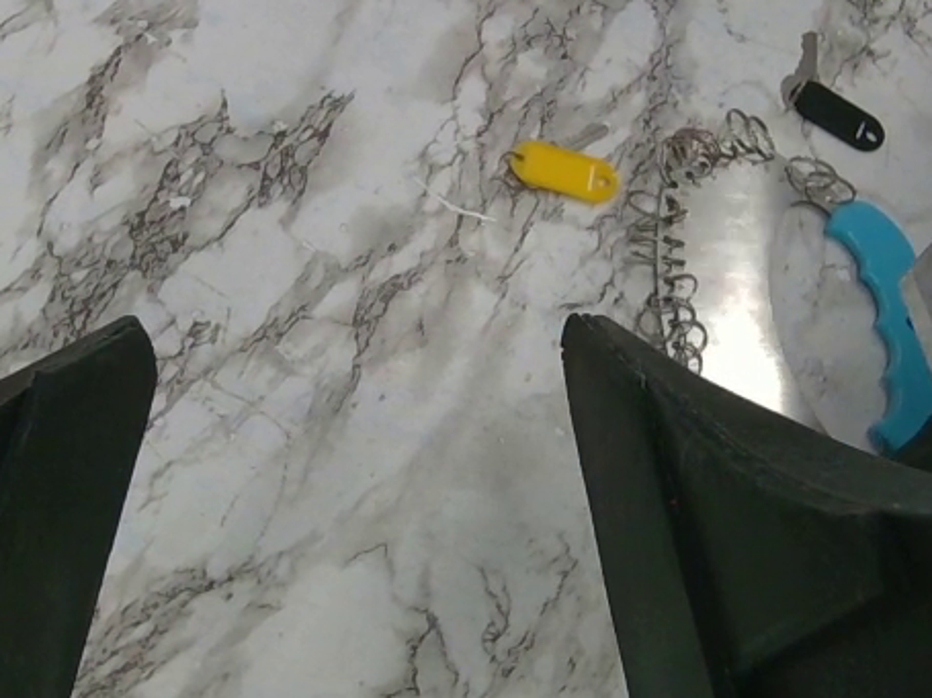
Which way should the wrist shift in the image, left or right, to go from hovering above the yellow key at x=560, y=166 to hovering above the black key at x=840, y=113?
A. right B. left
A.
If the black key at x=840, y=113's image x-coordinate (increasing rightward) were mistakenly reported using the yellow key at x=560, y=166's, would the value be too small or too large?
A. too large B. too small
B.
